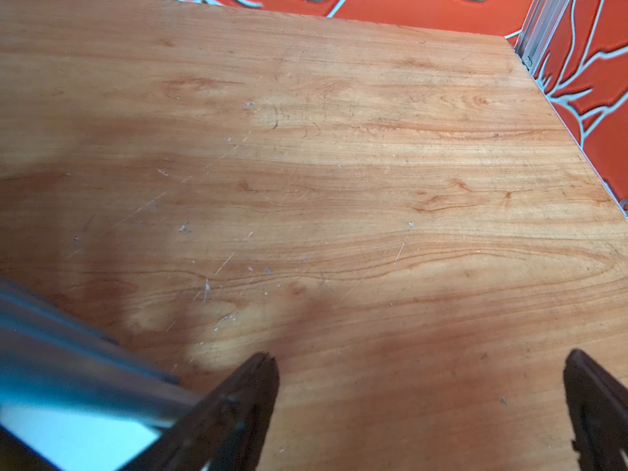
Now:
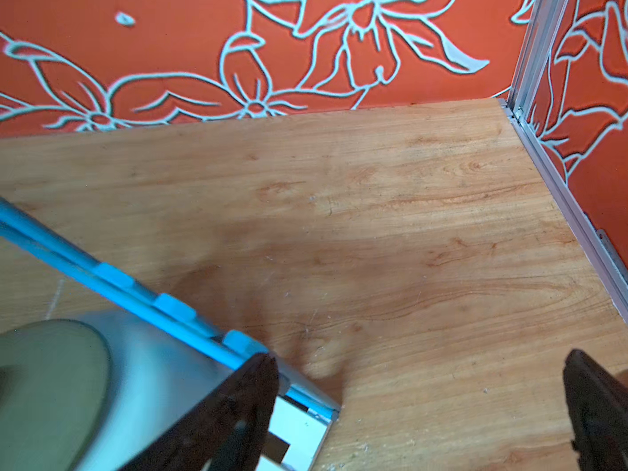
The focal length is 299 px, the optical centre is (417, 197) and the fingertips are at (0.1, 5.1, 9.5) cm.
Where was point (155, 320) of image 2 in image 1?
out of view
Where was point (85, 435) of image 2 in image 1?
out of view
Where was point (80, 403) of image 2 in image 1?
out of view
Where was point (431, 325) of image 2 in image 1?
[419, 294]
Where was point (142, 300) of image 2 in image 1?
out of view
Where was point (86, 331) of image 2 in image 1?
out of view
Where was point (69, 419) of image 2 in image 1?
out of view
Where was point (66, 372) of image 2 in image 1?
out of view
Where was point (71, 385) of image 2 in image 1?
out of view
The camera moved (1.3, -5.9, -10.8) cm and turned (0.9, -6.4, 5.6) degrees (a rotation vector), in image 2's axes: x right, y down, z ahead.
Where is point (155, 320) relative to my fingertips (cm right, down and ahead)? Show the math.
Same point in image 1: out of view, so can't triangulate
Depth by eye ~ 14.9 cm
Right of the camera ~ -13.1 cm
Down from the camera ~ 5.7 cm
Offset = (right, down, depth) - fingertips = (-13.1, 5.7, 14.9) - (0.1, 5.1, 9.5) = (-13.2, 0.6, 5.4) cm
Between the fingers? no
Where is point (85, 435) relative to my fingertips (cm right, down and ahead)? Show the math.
Same point in image 1: out of view, so can't triangulate
Depth by eye ~ 15.2 cm
Right of the camera ~ -16.9 cm
Down from the camera ~ 11.3 cm
Offset = (right, down, depth) - fingertips = (-16.9, 11.3, 15.2) - (0.1, 5.1, 9.5) = (-17.0, 6.2, 5.7) cm
Between the fingers? no
